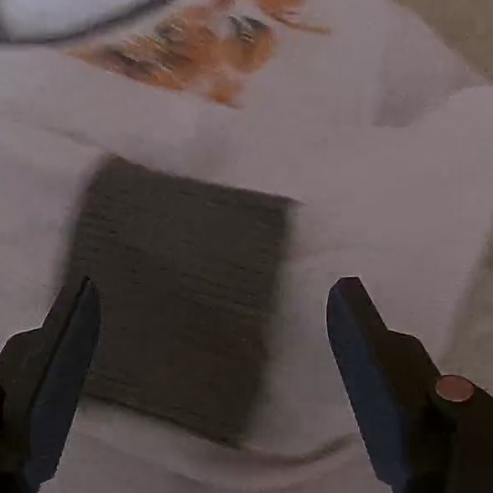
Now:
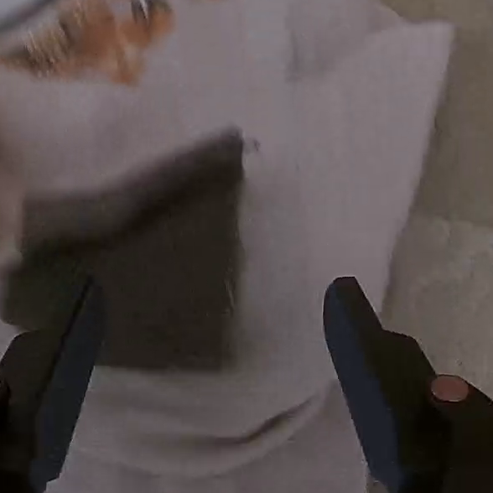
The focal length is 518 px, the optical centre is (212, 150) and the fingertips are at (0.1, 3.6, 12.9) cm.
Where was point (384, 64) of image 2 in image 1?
[467, 120]
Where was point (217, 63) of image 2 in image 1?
[313, 96]
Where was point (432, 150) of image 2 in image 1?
out of view
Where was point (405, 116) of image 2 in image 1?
[483, 174]
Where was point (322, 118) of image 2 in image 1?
[404, 165]
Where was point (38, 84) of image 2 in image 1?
[135, 87]
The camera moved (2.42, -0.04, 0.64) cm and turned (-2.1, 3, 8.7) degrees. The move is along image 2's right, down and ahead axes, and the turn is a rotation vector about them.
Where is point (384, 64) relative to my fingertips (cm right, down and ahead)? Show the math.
In image 1: (467, 120)
Lens distortion: too large to triangulate
Depth ≈ 18.9 cm
Right of the camera ≈ 6.6 cm
Down from the camera ≈ -3.3 cm
Offset = (right, down, depth) - fingertips = (6.6, -3.3, 18.9) - (0.1, 3.6, 12.9) = (6.5, -6.9, 6.0) cm
Would the fingertips close on that exact spot? no
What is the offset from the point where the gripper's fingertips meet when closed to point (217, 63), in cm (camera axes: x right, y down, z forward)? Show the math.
In image 1: (313, 96)
Lens distortion: small
Without the rotation = (313, 96) rotated by (2.1, -3, -8.7) degrees = (275, 65)
Shift in x = 275 - 217 = 58 px
Pixels from centre = 275 - 212 = 63 px
Depth = (focal length * move right - pixels from centre * move ahead) / shift = (518 * 2.42 - 63 * 0.64) / 58 = (1253.56 - 40.32) / 58 = 1213.24 / 58 = 20.9 cm
Right of the camera = (x - centre x) * depth / focal length = (217 - 212) * 20.9 / 518 = 0.2 cm
Down from the camera = (y - centre y) * depth / focal length = (63 - 150) * 20.9 / 518 = -3.5 cm
Offset = (right, down, depth) - fingertips = (0.2, -3.5, 20.9) - (0.1, 3.6, 12.9) = (0.1, -7.1, 8.0) cm
Would the fingertips close on that exact spot? no
